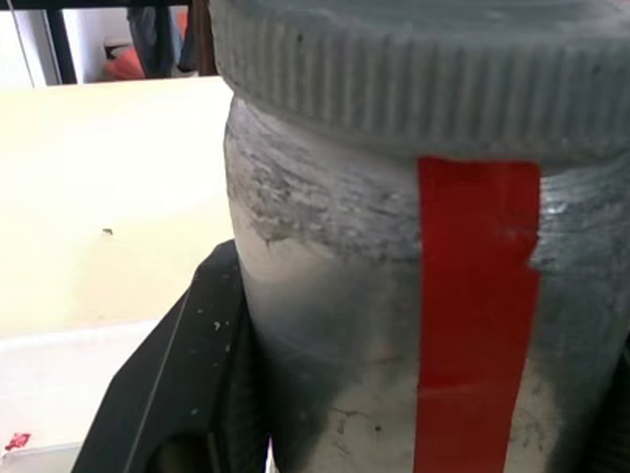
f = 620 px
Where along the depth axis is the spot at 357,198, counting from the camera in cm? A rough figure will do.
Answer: 5 centimetres.
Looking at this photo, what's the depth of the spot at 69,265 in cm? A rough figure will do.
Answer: 37 centimetres.
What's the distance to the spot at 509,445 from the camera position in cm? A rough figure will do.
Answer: 6 centimetres.
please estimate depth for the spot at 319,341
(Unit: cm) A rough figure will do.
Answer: 6 centimetres.
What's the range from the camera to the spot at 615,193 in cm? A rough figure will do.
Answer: 5 centimetres.
